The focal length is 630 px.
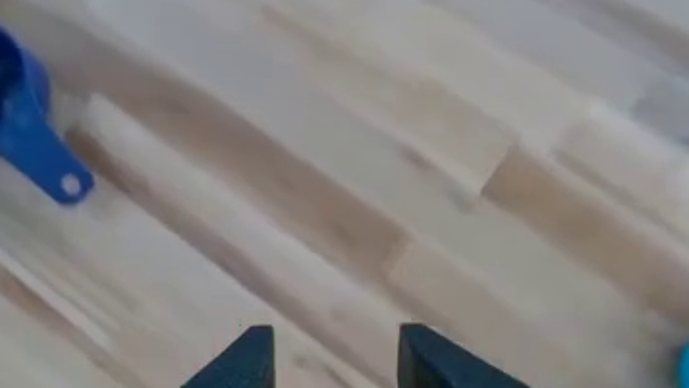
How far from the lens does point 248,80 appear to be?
1.363 ft

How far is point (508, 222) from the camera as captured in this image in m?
0.391

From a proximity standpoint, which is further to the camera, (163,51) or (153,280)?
(163,51)

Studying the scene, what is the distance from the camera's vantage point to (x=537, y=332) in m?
0.378

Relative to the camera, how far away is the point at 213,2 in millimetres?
426

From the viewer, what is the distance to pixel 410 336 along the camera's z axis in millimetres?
99

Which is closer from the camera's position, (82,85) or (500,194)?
(500,194)

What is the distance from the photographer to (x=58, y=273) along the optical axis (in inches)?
15.68

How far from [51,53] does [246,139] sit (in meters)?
0.155

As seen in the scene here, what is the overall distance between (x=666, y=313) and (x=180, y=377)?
294mm

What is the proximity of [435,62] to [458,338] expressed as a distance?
173 mm

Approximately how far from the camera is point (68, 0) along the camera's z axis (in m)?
0.432

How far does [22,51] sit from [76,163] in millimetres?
77

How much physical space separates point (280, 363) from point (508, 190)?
0.176m

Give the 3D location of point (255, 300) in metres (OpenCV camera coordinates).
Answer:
(-0.057, 0.067, 0.389)

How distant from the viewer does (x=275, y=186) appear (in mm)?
402

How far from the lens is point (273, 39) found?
41.9 centimetres

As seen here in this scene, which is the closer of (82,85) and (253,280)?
(253,280)

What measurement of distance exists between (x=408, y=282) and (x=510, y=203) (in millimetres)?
78

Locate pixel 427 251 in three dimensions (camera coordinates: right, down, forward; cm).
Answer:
(5.0, 3.6, 39.0)

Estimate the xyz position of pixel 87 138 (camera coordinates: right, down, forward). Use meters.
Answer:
(-0.175, -0.038, 0.414)
